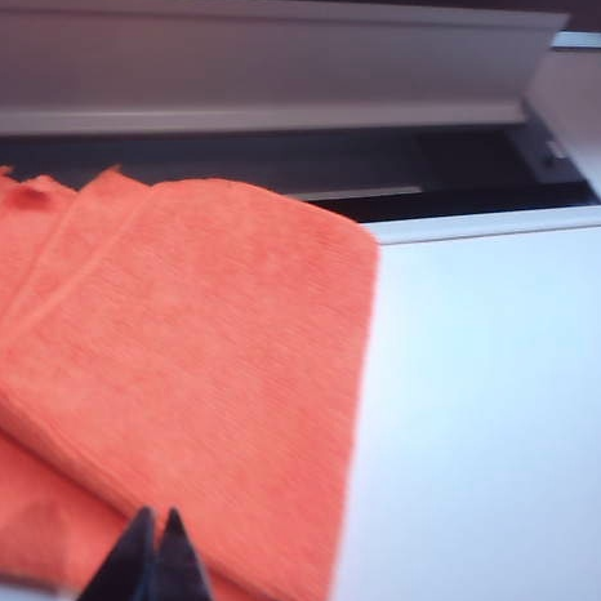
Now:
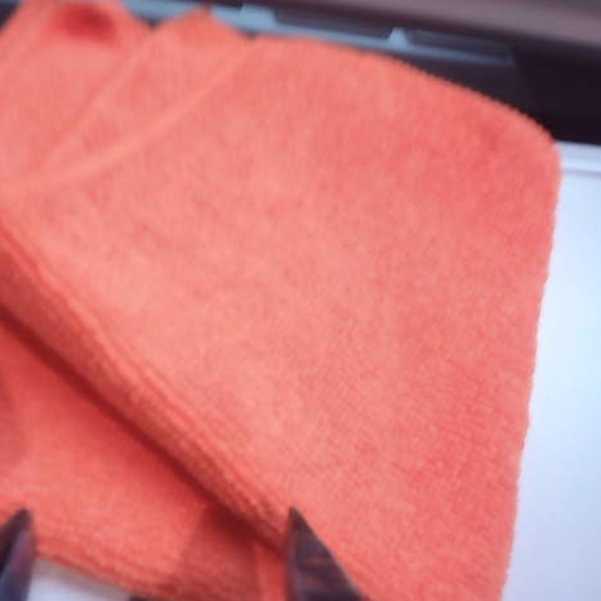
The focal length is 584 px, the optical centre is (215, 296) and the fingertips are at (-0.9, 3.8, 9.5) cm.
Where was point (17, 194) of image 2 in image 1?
out of view
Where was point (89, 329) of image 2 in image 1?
[43, 430]
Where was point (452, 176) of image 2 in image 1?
[296, 271]
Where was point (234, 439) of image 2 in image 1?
[143, 485]
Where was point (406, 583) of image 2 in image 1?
[264, 564]
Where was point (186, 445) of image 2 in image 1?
[112, 494]
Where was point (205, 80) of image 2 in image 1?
[116, 228]
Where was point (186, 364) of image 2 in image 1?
[110, 440]
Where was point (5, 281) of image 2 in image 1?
out of view
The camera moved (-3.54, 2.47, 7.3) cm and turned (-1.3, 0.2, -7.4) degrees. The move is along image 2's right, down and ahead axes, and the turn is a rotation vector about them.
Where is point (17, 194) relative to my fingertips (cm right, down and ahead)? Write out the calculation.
Same point in image 1: out of view, so can't triangulate
Depth by eye ~ 11.9 cm
Right of the camera = (x - centre x) * depth / focal length = (17 - 215) * 11.9 / 584 = -4.0 cm
Down from the camera = (y - centre y) * depth / focal length = (194 - 296) * 11.9 / 584 = -2.1 cm
Offset = (right, down, depth) - fingertips = (-4.0, -2.1, 11.9) - (-0.9, 3.8, 9.5) = (-3.1, -5.9, 2.4) cm
Is that point where the fingertips would close? no
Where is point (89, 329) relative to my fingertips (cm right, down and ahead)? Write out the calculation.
Same point in image 1: (43, 430)
Lens distortion: small
Corrected for the turn = (43, 430) rotated by (1.3, -0.2, 7.4) degrees = (27, 393)
Parallax in y = 393 - 329 = 64 px
Pixels from centre = 393 - 296 = 97 px
Depth = (focal length * move down - pixels from centre * move ahead) / parallax = (584 * 2.47 - 97 * 7.3) / 64 = (1442.48 - 708.1) / 64 = 734.38 / 64 = 11.5 cm
Right of the camera = (x - centre x) * depth / focal length = (89 - 215) * 11.5 / 584 = -2.5 cm
Down from the camera = (y - centre y) * depth / focal length = (329 - 296) * 11.5 / 584 = 0.6 cm
Offset = (right, down, depth) - fingertips = (-2.5, 0.6, 11.5) - (-0.9, 3.8, 9.5) = (-1.6, -3.2, 2.0) cm
Is that point where the fingertips would close? no
